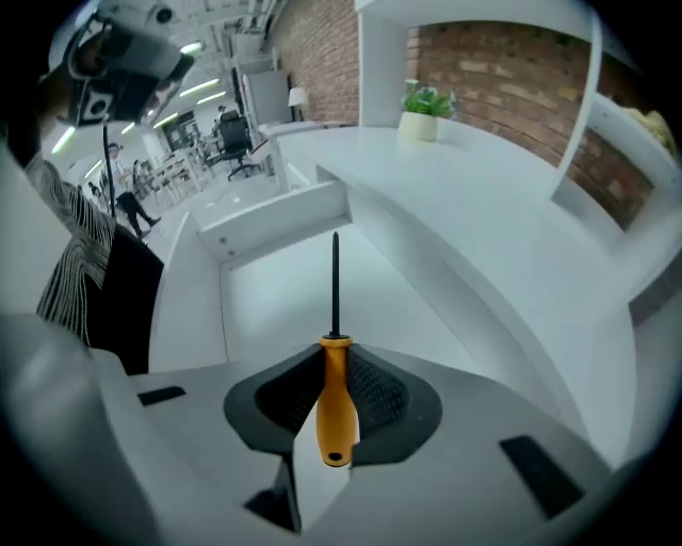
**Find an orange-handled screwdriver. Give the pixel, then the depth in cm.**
(337, 401), 9.1 cm

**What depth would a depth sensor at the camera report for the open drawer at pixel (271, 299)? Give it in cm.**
23.1

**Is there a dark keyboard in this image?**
No

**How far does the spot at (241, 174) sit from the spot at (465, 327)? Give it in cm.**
351.8

